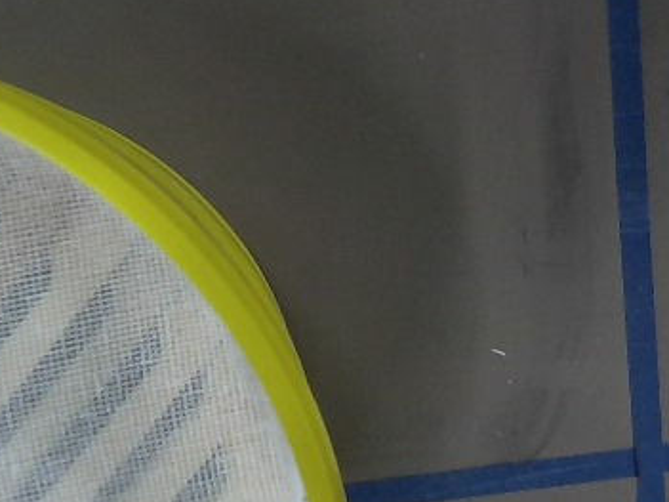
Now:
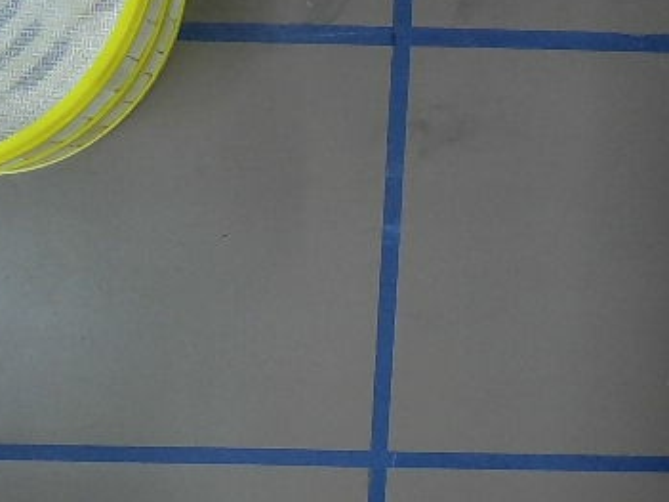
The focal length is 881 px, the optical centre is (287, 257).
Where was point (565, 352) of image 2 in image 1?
out of view
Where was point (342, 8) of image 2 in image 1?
[550, 432]
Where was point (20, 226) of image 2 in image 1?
out of view
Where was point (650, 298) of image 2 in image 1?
out of view
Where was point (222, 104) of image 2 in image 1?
out of view
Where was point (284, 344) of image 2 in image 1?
out of view
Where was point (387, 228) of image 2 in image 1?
out of view
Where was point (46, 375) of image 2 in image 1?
out of view
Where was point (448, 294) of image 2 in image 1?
out of view
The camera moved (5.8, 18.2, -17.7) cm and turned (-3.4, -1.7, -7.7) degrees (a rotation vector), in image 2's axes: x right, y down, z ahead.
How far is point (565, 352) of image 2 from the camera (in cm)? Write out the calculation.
In image 1: out of view, so can't triangulate
Estimated depth ≈ 49.9 cm
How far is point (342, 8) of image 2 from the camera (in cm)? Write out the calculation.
In image 1: (550, 432)
Lens distortion: small
Corrected for the turn = (550, 432) rotated by (3.4, 1.7, 7.7) degrees = (553, 415)
Shift in y = 415 - 8 = 407 px
Pixels from centre = 415 - 257 = 158 px
Depth = (focal length × move down - pixels from centre × move ahead) / shift = (881 × 18.2 - 158 × (-17.7)) / 407 = (16034.2 - (-2796.6)) / 407 = 18830.8 / 407 = 46.3 cm
